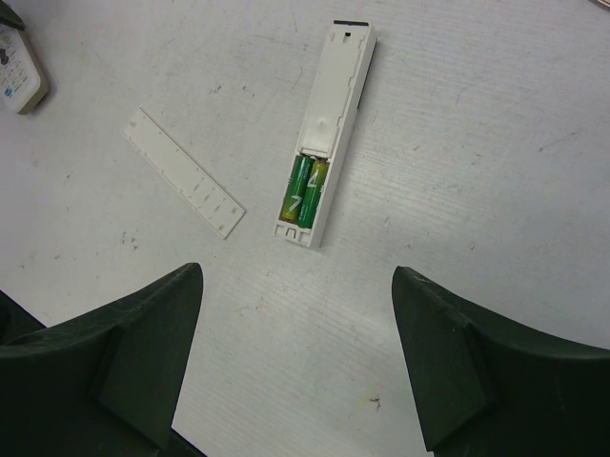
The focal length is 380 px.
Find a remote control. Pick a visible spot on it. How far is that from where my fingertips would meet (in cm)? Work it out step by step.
Where the fingertips would meet: pixel (295, 274), depth ≈ 14.9 cm
Remote control: pixel (24, 86), depth ≈ 36.5 cm
Ahead = object depth - fingertip depth = 36.5 - 14.9 = 21.6 cm
Right of the fingertips ≈ -27.2 cm
Down from the fingertips ≈ -15.8 cm
Distance = sqrt(ahead^2 + right^2 + down^2) = sqrt(21.6^2 + (-27.2)^2 + (-15.8)^2) = 38.2 cm
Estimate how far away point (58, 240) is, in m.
0.36
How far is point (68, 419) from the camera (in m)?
0.07
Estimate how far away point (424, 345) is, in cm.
11.0
